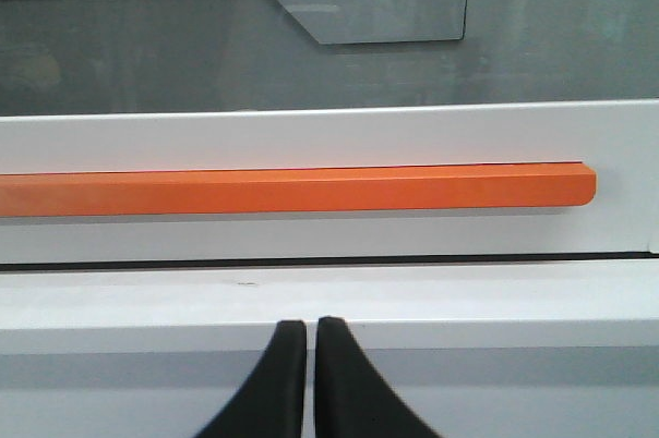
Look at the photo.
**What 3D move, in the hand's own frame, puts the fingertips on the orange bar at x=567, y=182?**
15.9cm to the right / 2.4cm down / 21.8cm forward.

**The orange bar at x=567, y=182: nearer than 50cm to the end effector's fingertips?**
Yep.

